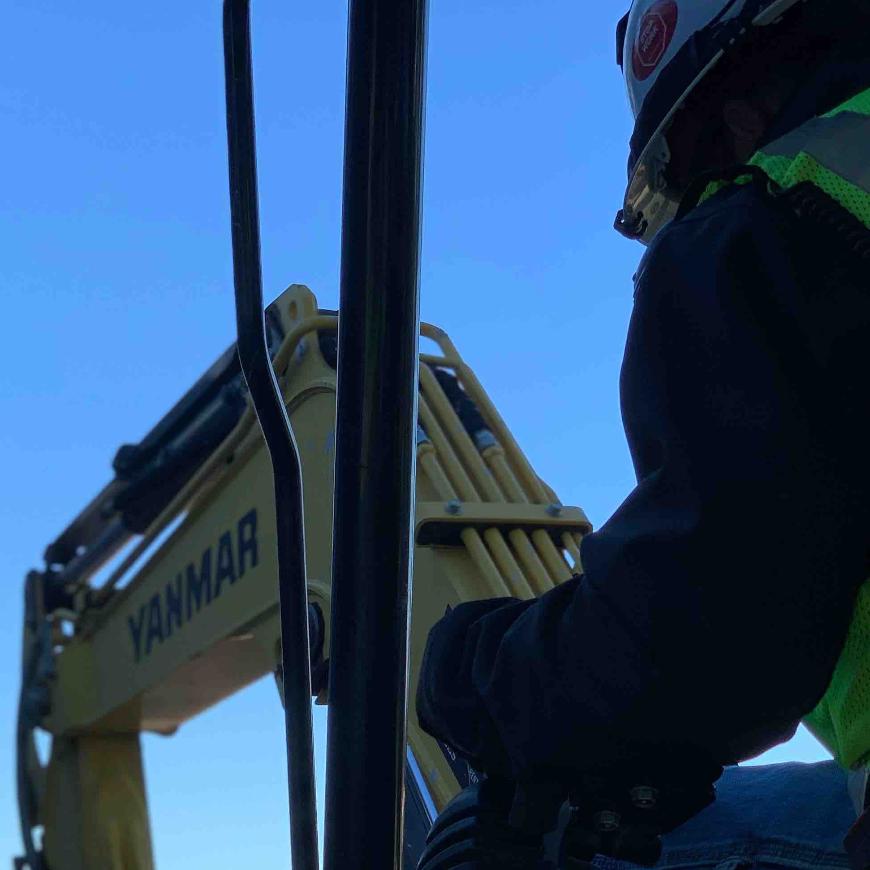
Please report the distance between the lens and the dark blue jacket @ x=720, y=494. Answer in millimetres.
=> 1915 millimetres.
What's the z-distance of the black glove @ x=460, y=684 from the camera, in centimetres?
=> 213.3 centimetres.
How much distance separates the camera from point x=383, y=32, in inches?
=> 77.4 inches.
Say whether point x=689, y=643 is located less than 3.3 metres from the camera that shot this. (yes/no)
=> Yes.
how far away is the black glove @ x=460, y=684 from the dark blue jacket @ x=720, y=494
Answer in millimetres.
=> 305 millimetres.
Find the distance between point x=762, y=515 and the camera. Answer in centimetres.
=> 191.7 centimetres.
